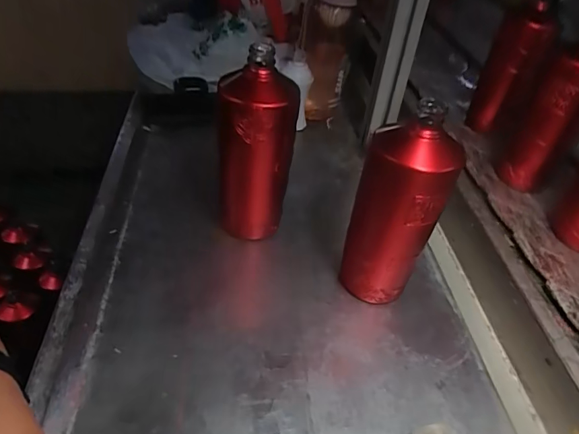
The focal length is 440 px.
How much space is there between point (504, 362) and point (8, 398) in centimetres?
47.3

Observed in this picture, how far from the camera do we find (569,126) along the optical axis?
595mm

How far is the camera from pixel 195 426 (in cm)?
35.9

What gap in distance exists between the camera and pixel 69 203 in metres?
1.588

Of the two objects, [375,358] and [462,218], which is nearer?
[375,358]

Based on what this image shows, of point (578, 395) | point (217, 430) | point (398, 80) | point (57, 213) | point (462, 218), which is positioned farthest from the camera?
point (57, 213)

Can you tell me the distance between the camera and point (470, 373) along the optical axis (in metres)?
0.434

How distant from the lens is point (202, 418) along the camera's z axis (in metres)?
0.365

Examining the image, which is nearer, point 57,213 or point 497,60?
point 497,60

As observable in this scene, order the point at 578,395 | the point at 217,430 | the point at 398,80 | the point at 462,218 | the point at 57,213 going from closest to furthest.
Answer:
the point at 217,430
the point at 578,395
the point at 462,218
the point at 398,80
the point at 57,213

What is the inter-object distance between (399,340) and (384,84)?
48.1 centimetres

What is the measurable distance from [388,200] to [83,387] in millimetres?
315

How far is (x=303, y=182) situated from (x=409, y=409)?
0.348m

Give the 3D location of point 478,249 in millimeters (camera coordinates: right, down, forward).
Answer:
(256, 44, 595)

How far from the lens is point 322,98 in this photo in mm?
846

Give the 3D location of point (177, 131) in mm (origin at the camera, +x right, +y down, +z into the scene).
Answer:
(-182, -139, 714)

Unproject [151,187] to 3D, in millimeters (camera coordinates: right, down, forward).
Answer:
(-188, -41, 598)

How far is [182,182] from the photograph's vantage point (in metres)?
0.607

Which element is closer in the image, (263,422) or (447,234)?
(263,422)

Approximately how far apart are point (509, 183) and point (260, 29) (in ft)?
1.755

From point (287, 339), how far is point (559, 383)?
0.263m

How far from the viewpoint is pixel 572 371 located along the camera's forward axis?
0.402 m

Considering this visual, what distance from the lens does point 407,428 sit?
1.247ft
